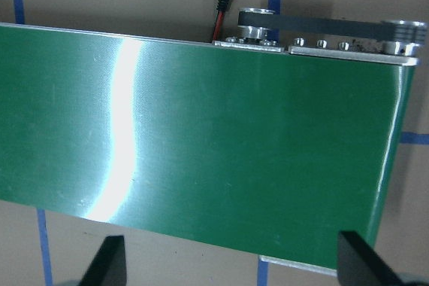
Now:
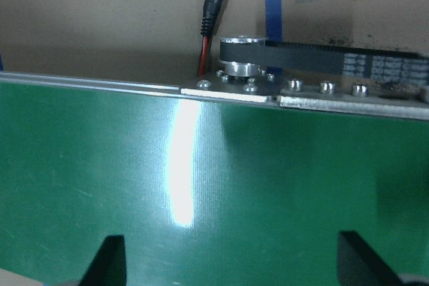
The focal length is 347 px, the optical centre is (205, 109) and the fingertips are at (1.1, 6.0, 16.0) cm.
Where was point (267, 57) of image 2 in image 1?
[279, 23]
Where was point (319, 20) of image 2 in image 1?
[308, 4]
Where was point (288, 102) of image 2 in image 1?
[297, 51]
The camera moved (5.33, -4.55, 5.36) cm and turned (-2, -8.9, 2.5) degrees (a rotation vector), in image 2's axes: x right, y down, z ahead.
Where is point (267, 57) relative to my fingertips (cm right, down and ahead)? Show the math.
Same point in image 1: (279, 23)
Lens distortion: small
With the camera's turn undone = (279, 23) rotated by (2, 8.9, -2.5) degrees = (334, 1)
Parallax in x = 334 − 267 = 67 px
Pixels from centre = 334 − 205 = 129 px
Depth = (focal length × move right − pixels from centre × move ahead) ÷ parallax = (347 × 5.33 − 129 × 5.36) ÷ 67 = (1849.51 − 691.44) ÷ 67 = 1158.07 ÷ 67 = 17.3 cm
Right of the camera = (x − centre x) × depth ÷ focal length = (267 − 205) × 17.3 ÷ 347 = 3.1 cm
Down from the camera = (y − centre y) × depth ÷ focal length = (57 − 109) × 17.3 ÷ 347 = -2.6 cm
From the fingertips = (right, down, depth) − fingertips = (3.1, -2.6, 17.3) − (1.1, 6.0, 16.0) = (2.0, -8.6, 1.3) cm
Between the fingers? no
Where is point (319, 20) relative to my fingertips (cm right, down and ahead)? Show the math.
Same point in image 1: (308, 4)
Lens distortion: small
With the camera's turn undone = (308, 4) rotated by (2, 8.9, -2.5) degrees = (366, -22)
Parallax in x = 366 − 319 = 47 px
Pixels from centre = 366 − 205 = 161 px
Depth = (focal length × move right − pixels from centre × move ahead) ÷ parallax = (347 × 5.33 − 161 × 5.36) ÷ 47 = (1849.51 − 862.96) ÷ 47 = 986.55 ÷ 47 = 21.0 cm
Right of the camera = (x − centre x) × depth ÷ focal length = (319 − 205) × 21.0 ÷ 347 = 6.9 cm
Down from the camera = (y − centre y) × depth ÷ focal length = (20 − 109) × 21.0 ÷ 347 = -5.4 cm
From the fingertips = (right, down, depth) − fingertips = (6.9, -5.4, 21.0) − (1.1, 6.0, 16.0) = (5.8, -11.4, 5.0) cm
Between the fingers? no
